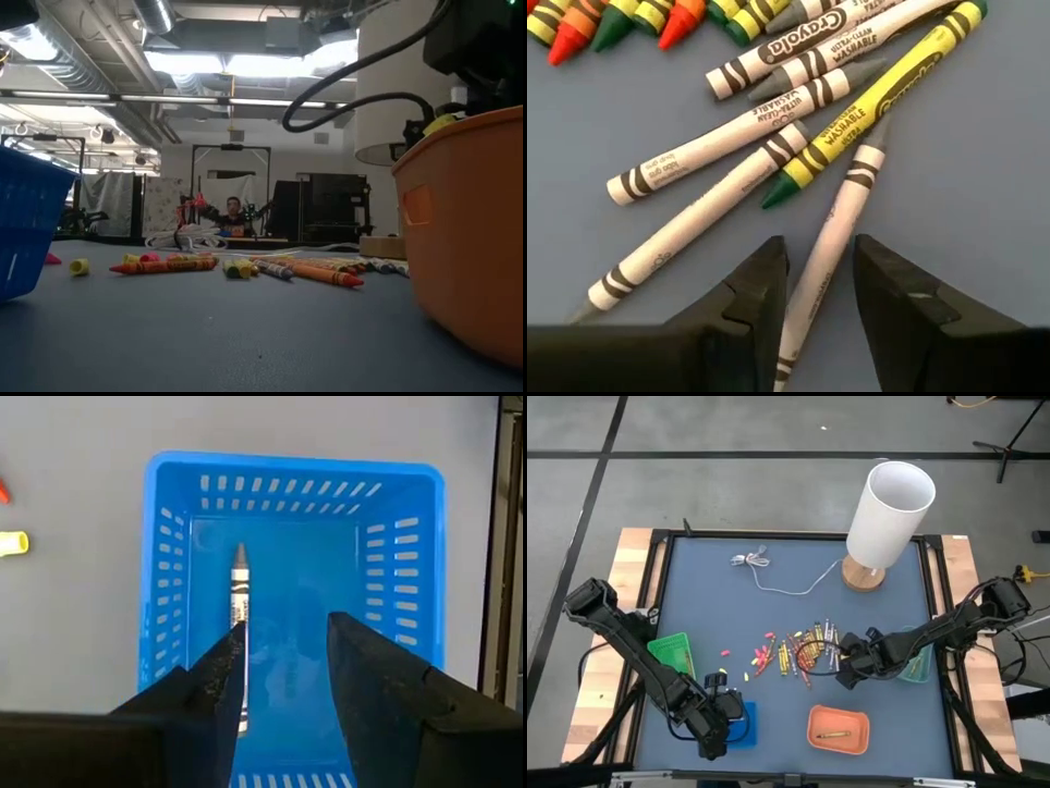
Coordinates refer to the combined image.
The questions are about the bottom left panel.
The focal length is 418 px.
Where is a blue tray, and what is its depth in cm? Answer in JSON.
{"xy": [416, 582], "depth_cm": 16.8}
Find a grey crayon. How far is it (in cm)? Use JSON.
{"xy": [238, 594], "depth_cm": 20.1}
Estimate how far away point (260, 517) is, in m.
0.207
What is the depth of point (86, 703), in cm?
20.1
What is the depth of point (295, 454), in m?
0.214
